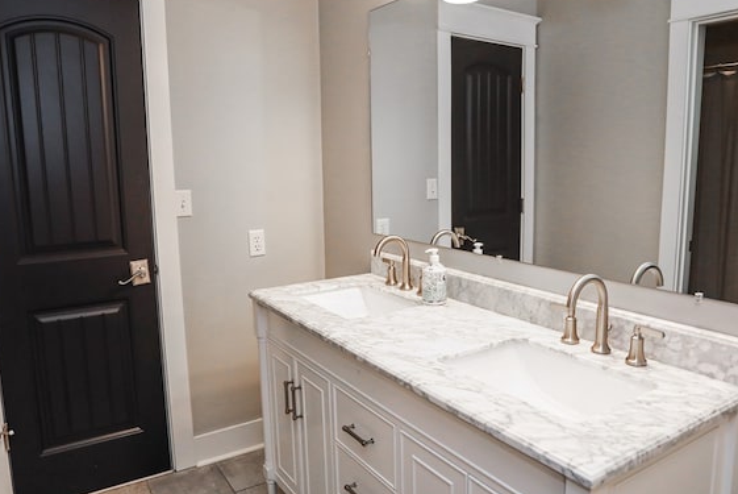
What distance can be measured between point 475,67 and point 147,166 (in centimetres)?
140

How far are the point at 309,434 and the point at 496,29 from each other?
1.46 metres

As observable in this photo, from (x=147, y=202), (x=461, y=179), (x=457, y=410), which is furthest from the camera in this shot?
(x=147, y=202)

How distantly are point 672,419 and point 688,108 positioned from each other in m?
0.71

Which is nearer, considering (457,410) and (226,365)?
(457,410)

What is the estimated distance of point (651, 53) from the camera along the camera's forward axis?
1372 millimetres

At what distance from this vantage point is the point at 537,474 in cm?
105

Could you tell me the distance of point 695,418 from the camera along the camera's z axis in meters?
1.10

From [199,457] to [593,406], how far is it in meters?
1.96

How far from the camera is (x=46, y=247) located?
7.45 feet

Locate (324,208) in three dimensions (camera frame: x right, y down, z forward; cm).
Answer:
(-22, -19, 289)

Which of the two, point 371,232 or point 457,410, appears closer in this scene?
point 457,410

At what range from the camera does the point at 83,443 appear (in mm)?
2450

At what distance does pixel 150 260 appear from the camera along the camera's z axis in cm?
246

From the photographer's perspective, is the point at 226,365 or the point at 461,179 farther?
the point at 226,365

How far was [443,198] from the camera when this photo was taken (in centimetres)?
212

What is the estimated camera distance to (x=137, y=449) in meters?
2.56

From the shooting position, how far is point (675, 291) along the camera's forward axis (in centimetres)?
138

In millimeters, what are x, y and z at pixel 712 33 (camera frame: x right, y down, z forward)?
(765, -475, 1250)

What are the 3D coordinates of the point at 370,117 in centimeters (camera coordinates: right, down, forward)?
(1, -56, 248)

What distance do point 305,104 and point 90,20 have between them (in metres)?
0.96

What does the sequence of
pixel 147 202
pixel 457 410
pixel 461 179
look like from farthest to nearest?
pixel 147 202
pixel 461 179
pixel 457 410

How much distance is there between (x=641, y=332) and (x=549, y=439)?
0.49 m
